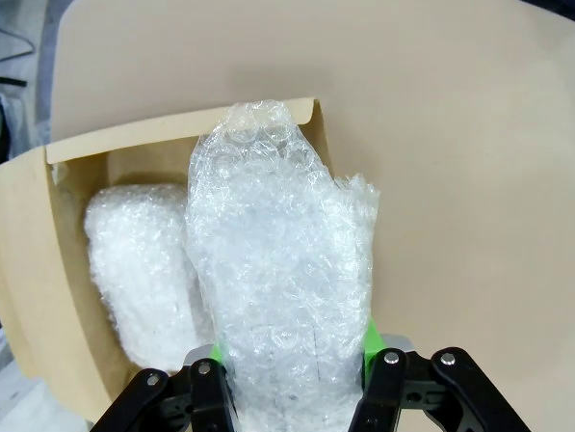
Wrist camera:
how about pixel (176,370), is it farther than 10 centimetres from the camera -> yes
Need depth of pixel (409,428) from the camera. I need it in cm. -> 32.8 centimetres
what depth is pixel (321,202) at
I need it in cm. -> 10.9 centimetres
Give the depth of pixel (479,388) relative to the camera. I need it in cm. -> 8.1 centimetres
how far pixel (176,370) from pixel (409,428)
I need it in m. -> 0.266 metres
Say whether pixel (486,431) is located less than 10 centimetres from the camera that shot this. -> yes
